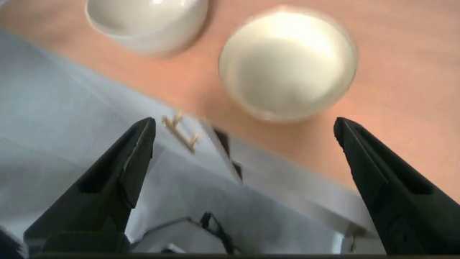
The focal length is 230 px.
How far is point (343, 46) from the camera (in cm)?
26.0
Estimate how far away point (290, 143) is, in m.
0.236
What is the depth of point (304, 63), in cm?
27.4
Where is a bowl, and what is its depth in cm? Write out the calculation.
Position in the image: (288, 58)
Edges: (236, 101), (341, 26)
Size in the image = sqrt((341 - 236)**2 + (101 - 26)**2) = 129 px
True size ~ 14.4 cm
Distance from the camera = focal length * true size / size in the image = 230 * 14.4 / 129 = 25.7 cm
